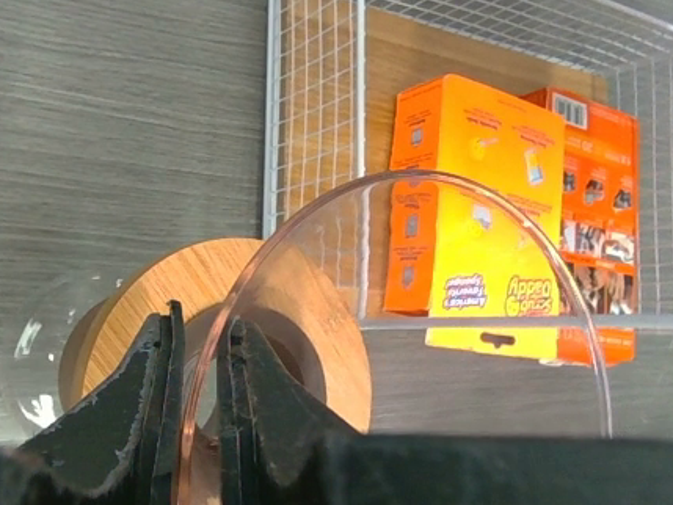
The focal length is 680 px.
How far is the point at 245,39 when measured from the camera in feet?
1.24

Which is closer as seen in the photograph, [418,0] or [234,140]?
[234,140]

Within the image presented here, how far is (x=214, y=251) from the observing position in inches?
7.47

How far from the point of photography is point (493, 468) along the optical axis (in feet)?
0.11

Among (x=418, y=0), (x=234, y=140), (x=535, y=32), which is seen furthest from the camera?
(x=535, y=32)

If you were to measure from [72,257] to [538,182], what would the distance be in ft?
0.91

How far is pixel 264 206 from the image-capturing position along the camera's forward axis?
379mm

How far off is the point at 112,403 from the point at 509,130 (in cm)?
36.4

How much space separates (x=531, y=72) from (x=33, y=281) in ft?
1.22

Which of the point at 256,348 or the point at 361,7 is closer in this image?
the point at 256,348

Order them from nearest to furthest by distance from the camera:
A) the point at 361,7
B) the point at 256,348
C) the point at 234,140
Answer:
the point at 256,348 < the point at 361,7 < the point at 234,140

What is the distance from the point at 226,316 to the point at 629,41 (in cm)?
55.5

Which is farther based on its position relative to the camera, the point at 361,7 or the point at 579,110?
the point at 579,110

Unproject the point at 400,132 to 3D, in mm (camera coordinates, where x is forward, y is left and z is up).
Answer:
(416, -36, 72)

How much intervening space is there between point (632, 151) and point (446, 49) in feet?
0.54

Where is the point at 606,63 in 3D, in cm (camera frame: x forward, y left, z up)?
(56.3, -20.3, 14.6)

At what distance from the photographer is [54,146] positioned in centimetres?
31.0

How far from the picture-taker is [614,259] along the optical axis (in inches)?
19.80

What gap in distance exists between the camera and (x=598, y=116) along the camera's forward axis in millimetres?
503

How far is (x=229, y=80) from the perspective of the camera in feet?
1.22

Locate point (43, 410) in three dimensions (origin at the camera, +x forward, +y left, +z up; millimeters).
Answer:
(299, 137, -74)

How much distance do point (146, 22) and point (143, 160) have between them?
7.4 centimetres

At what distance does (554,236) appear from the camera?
439 mm
